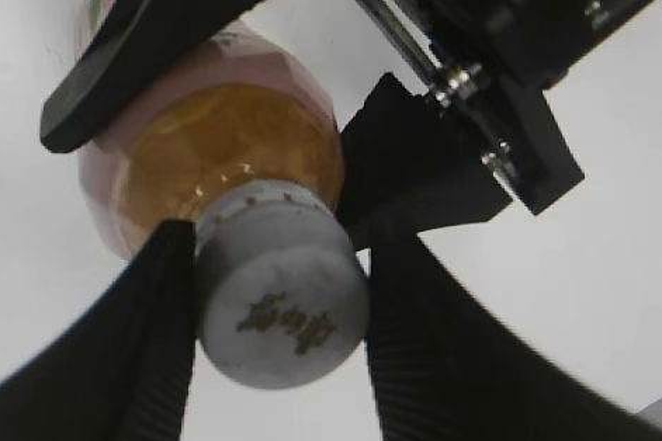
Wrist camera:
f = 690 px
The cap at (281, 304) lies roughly 10 millimeters from the fingertips.
